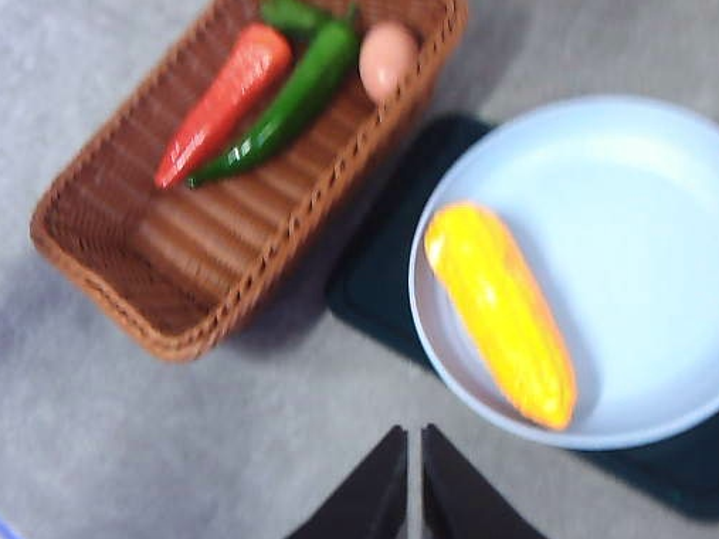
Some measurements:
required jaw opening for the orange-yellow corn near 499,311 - 1.8 inches
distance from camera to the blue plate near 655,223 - 14.4 inches
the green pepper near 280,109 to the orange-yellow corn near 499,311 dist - 8.4 inches
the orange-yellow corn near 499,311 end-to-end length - 5.4 inches
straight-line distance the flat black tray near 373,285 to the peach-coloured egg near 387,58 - 5.8 inches
